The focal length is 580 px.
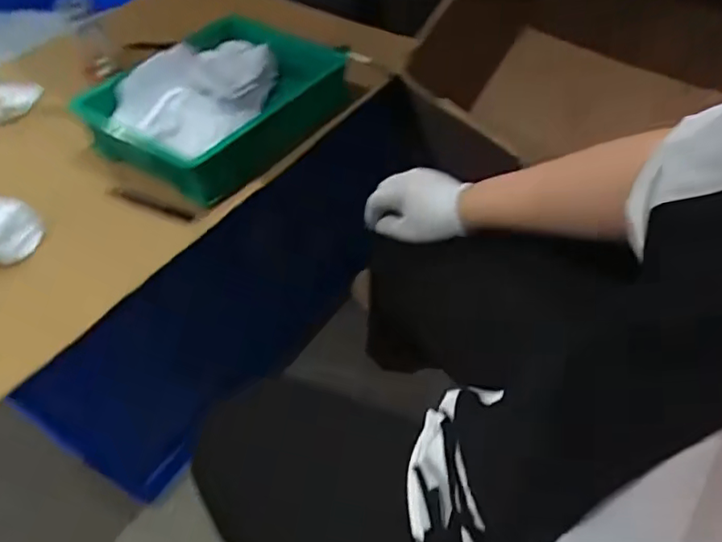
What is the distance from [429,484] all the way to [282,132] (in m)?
0.508

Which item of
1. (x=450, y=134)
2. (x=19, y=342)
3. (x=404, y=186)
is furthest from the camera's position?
(x=450, y=134)

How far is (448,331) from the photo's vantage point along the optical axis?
23.67 inches

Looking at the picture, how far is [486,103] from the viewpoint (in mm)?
1132

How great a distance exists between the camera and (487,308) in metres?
0.579

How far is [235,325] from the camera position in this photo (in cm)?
88.6

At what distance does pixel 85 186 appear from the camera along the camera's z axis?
75.4cm

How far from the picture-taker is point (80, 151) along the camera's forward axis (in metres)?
0.807

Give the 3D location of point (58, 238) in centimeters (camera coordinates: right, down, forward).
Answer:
(-37.1, -4.0, 72.8)

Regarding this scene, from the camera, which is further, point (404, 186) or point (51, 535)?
point (51, 535)

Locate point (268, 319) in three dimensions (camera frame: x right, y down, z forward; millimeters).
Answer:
(-141, 74, 904)

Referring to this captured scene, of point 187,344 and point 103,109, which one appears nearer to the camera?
point 103,109

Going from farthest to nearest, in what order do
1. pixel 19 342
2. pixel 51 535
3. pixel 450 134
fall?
1. pixel 51 535
2. pixel 450 134
3. pixel 19 342

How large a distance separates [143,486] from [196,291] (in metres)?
0.343

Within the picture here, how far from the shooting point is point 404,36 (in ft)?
3.342

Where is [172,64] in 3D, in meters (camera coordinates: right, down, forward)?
(-0.241, -0.265, 0.748)

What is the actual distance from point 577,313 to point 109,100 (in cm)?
61.8

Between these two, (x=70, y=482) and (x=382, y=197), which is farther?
(x=70, y=482)

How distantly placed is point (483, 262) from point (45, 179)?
1.848 ft

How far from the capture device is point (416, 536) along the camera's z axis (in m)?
0.437

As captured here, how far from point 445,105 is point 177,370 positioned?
55.0 cm

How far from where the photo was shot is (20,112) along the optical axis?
84.8cm

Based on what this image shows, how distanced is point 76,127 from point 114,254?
0.220 m
